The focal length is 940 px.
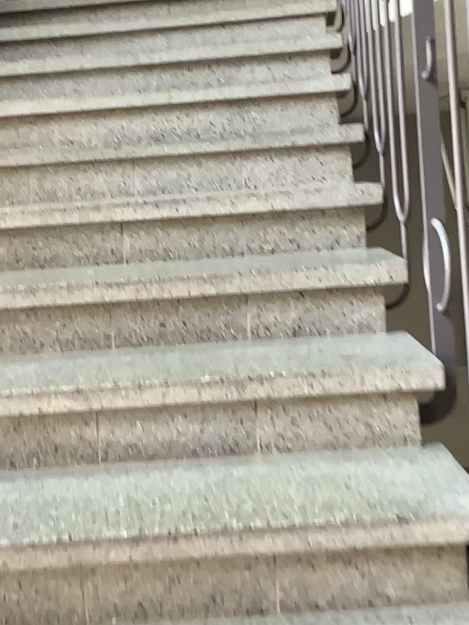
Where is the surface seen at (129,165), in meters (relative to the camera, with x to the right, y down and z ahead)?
(-0.30, -0.42, 2.63)

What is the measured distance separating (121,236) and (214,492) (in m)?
0.93

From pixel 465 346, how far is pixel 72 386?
2.41 ft

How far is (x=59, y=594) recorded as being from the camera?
1519 mm

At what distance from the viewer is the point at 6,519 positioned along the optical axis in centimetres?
160

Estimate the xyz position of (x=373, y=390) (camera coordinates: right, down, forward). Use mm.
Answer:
(256, 143, 1778)

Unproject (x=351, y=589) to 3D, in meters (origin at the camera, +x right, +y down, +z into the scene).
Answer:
(0.18, 0.44, 1.55)

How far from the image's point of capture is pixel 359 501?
5.14 feet

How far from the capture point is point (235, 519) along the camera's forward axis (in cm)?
158

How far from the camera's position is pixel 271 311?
2.12 m

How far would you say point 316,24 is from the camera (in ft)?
10.9

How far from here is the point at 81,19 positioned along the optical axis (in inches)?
139

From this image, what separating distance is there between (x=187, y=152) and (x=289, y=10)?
1048 mm

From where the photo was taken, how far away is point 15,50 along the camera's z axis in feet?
11.2

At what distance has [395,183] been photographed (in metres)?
2.15

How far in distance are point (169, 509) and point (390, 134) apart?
40.3 inches

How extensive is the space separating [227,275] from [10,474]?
2.32 ft
